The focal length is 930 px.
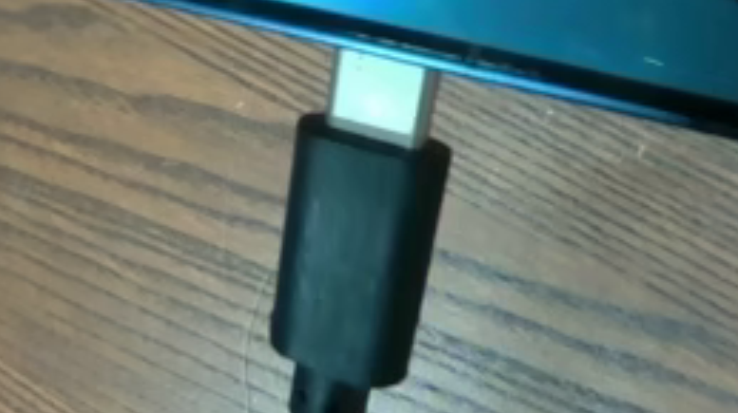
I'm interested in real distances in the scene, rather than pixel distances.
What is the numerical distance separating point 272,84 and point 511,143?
0.06 m

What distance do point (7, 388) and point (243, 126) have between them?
0.414 ft

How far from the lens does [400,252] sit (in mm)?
79

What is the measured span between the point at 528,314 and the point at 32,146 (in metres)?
0.15

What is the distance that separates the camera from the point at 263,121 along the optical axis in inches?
9.48

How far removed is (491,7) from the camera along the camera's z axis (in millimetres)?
60

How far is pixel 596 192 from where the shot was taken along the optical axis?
0.713 feet

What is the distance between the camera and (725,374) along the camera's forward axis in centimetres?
21.7

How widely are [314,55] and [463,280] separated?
67mm

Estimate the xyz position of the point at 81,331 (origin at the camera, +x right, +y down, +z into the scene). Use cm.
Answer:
(-8.8, 3.8, 27.7)

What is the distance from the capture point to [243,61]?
0.784 feet

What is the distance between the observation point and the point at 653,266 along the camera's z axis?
21.7 centimetres

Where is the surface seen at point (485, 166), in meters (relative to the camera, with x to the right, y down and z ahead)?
(0.028, -0.010, 0.224)

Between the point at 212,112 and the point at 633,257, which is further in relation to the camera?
the point at 212,112

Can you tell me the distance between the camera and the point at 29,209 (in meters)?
0.27

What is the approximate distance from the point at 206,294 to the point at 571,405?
0.10 meters

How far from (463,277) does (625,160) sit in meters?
0.05

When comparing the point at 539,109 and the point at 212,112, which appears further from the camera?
the point at 212,112

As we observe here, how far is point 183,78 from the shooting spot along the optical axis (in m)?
0.25

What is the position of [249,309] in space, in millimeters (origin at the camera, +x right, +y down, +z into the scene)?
(-33, 28, 255)
